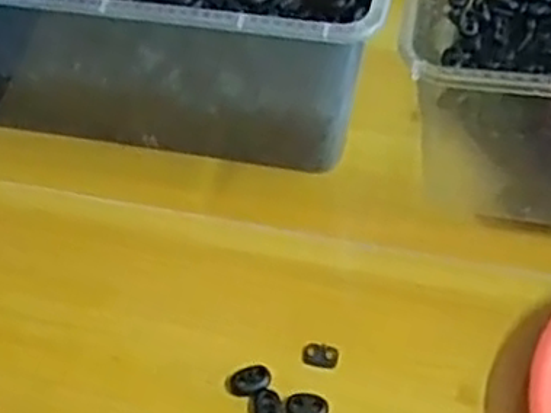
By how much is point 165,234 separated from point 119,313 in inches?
2.44

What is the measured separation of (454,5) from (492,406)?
0.301 metres

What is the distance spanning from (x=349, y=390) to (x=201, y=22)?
21.2cm

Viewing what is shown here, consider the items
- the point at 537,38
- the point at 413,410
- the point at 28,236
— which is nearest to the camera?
the point at 413,410

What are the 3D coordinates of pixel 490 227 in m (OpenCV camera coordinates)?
(0.131, 0.012, 0.567)

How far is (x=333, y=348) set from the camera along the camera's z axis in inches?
20.05

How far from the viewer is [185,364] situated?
20.12 inches

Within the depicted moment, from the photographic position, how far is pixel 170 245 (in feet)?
1.854

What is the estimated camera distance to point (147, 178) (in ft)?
1.982

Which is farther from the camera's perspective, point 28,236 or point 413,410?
point 28,236

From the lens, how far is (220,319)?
52.9 centimetres

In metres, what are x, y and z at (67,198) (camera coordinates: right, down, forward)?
(-0.135, -0.005, 0.584)

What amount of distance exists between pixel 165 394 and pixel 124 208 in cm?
13.6

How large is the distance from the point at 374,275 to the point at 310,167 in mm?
81

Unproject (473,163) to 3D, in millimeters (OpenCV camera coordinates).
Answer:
(124, -27, 584)

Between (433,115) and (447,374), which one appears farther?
(433,115)

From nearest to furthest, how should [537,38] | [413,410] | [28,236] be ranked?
[413,410]
[28,236]
[537,38]

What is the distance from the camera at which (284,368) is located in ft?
1.660

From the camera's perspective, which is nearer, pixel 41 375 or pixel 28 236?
pixel 41 375

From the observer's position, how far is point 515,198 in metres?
0.550

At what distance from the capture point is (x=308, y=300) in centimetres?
53.7

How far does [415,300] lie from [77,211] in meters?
0.217

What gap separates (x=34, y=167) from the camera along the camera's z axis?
60.7 cm
